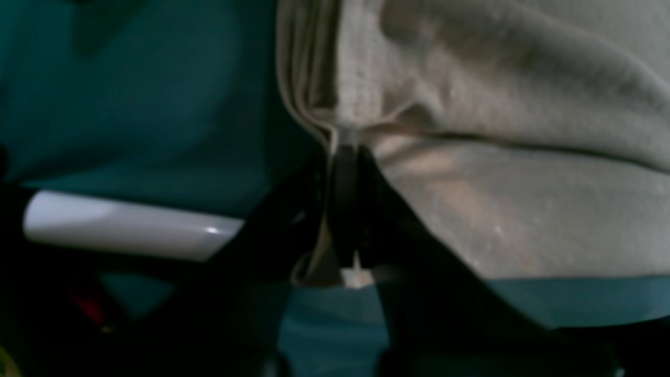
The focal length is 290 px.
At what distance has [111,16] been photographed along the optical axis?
8.2 cm

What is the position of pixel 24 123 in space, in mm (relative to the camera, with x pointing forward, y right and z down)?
(85, -97, -21)

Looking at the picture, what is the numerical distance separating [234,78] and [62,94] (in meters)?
0.051

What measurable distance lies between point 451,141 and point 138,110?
11.6 centimetres

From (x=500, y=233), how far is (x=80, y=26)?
0.176 m

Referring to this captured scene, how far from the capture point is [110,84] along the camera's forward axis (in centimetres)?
8.7

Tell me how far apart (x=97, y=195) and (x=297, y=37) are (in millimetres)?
85

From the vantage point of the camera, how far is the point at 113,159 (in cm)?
9.3

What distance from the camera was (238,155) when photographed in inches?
3.98

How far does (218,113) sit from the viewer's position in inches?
3.80

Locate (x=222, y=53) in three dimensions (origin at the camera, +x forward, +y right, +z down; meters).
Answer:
(0.092, -0.038, -0.045)

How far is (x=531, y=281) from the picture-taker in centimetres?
14.6

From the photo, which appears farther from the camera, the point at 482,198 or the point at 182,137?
the point at 482,198

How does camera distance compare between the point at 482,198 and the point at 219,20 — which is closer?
the point at 219,20

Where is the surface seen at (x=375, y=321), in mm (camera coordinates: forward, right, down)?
(128, 16, 59)

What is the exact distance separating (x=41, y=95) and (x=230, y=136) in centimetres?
5.5

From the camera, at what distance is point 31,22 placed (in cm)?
7.9

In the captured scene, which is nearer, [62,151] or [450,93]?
[62,151]

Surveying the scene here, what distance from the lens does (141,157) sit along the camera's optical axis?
0.095 metres

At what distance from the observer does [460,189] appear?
0.127 m
